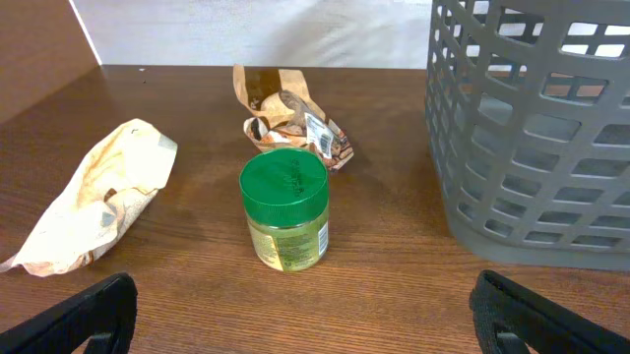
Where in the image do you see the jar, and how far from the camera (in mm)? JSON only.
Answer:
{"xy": [284, 211], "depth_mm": 219}

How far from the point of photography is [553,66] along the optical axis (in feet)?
0.469

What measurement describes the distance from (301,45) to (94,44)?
0.423 metres

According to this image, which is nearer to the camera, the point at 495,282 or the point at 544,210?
the point at 495,282

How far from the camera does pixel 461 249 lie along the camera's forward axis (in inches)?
11.13

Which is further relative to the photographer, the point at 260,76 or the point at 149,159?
the point at 260,76

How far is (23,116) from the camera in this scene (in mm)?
500

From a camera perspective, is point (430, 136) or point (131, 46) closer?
point (430, 136)

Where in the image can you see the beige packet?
[94, 202]

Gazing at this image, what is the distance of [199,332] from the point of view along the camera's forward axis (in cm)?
23.5

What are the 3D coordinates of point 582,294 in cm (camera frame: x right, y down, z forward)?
(20.6, 9.0, 24.5)

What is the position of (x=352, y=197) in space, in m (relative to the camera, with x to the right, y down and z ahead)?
(0.039, 0.020, 0.337)

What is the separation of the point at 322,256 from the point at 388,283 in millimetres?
60

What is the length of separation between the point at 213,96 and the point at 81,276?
1.102ft

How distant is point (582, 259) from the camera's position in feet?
0.803

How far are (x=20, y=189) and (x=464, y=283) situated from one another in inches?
18.99

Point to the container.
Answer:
[532, 147]

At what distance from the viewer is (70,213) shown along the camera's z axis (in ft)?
0.817

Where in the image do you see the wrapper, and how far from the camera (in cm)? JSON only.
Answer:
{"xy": [290, 113], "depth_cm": 38.3}

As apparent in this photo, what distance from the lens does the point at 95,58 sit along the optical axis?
64.9cm

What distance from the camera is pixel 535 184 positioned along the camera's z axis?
0.717 feet
